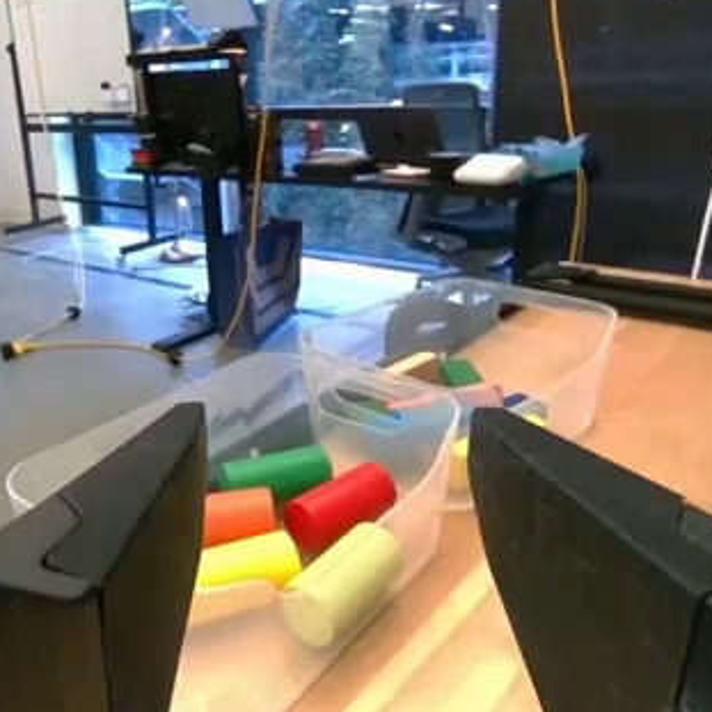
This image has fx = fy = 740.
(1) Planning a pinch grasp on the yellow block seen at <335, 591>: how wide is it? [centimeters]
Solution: My estimate is 3.2 cm.
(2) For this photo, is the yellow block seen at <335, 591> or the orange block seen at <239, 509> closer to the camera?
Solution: Should be the yellow block.
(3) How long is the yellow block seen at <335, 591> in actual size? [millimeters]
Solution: Somewhere around 63 mm.
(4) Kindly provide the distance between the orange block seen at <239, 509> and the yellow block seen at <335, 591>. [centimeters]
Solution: 7.4 cm or so.
